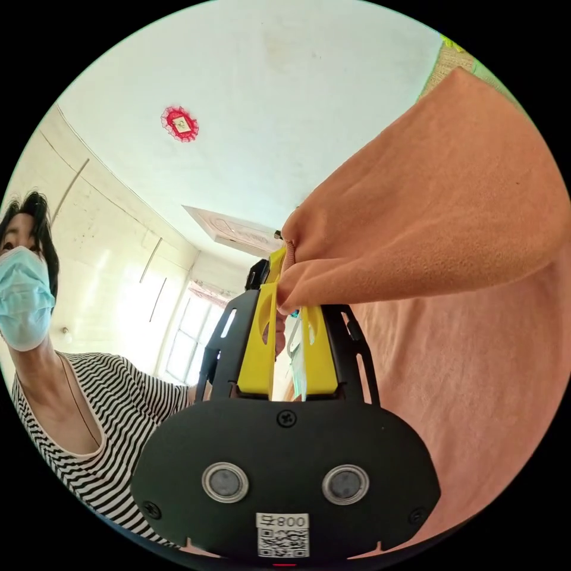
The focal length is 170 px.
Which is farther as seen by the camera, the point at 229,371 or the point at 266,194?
the point at 266,194

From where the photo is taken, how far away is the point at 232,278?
11.857ft

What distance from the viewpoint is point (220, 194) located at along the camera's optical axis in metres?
1.262

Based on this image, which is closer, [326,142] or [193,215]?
[326,142]

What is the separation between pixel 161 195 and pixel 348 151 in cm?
213.0

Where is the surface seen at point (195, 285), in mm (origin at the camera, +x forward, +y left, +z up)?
(3605, 2211, 113)

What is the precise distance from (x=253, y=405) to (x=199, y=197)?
187.7 cm

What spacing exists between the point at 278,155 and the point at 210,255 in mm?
3488

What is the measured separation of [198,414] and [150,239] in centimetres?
335.8

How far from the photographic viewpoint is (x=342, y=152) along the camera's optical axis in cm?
58.4

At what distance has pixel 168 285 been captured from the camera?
3092mm

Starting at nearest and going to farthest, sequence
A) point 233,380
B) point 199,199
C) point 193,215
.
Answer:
1. point 233,380
2. point 199,199
3. point 193,215

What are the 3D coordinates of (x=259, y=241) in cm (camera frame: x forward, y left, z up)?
(220.7, 40.6, 67.5)

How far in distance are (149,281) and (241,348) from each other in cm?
361.4

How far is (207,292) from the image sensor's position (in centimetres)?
357.1

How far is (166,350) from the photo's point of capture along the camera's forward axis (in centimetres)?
334.5

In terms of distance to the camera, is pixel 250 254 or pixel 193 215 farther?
pixel 250 254

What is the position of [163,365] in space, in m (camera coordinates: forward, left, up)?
(3.230, 3.113, -1.868)

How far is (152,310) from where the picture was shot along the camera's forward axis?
9.229ft

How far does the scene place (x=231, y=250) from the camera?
9.214 feet

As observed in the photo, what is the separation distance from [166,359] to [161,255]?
2.557 metres

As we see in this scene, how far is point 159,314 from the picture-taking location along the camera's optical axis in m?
3.045

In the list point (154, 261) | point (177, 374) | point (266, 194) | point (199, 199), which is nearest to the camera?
point (266, 194)
